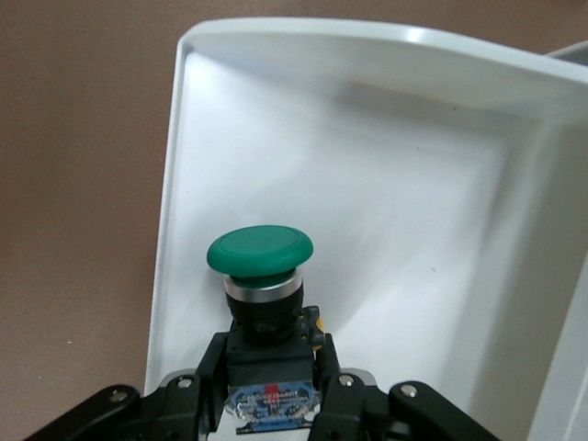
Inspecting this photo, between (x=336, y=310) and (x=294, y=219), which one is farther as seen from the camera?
(x=336, y=310)

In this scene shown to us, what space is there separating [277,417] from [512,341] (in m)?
0.127

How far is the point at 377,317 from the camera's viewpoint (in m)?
0.214

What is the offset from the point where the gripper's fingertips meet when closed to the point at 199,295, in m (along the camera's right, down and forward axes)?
(-0.034, -0.026, 0.002)

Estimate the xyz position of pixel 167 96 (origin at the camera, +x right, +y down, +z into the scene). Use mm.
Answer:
(-82, -81, 226)

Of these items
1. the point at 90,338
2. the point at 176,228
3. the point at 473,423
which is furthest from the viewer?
the point at 90,338

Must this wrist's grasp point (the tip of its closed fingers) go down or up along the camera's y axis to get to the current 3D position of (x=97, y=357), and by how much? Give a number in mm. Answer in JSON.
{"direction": "down", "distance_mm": 41}

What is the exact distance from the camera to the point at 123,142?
0.230 metres

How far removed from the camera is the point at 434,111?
6.90 inches

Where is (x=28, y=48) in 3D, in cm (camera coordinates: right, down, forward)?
(-16.0, -10.3, 21.0)

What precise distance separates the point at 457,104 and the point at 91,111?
21.4cm

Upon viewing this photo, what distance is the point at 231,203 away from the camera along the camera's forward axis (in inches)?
6.41

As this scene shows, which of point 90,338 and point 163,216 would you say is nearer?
point 163,216

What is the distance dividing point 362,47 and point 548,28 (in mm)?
224

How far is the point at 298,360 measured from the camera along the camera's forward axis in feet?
0.427

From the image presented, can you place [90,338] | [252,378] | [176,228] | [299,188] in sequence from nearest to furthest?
[252,378] → [176,228] → [299,188] → [90,338]

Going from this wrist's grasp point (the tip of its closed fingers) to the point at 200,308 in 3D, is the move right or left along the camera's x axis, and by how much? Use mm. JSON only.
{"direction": "left", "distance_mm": 34}

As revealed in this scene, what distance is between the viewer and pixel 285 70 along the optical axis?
0.491ft

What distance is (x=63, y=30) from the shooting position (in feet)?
0.690

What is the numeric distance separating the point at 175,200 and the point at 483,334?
0.173 m

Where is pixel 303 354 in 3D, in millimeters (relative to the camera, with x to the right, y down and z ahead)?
(3, 49, 131)

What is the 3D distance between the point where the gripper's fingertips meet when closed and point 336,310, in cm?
5.7

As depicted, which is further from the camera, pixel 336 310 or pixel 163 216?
pixel 336 310

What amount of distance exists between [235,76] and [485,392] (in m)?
0.204

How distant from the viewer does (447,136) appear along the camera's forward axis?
0.181 m

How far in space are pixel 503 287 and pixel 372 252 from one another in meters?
0.069

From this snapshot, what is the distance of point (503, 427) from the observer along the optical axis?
0.605 feet
